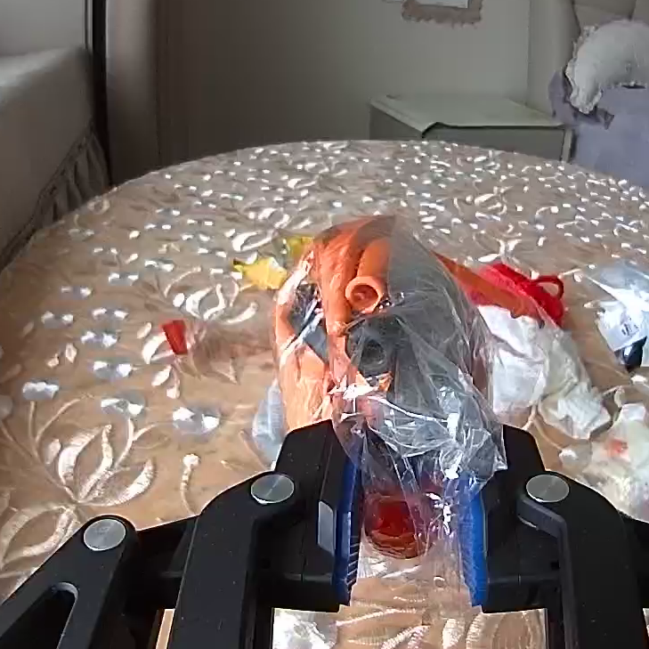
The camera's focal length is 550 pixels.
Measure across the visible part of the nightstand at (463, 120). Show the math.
Physical span ≈ 56.6 cm
Endpoints: (370, 110), (568, 132)
Span in pixels = √((568 − 370)² + (132 − 110)²) = 199 px
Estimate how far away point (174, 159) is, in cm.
108.5
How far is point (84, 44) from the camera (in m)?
0.882
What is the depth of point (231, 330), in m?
0.332
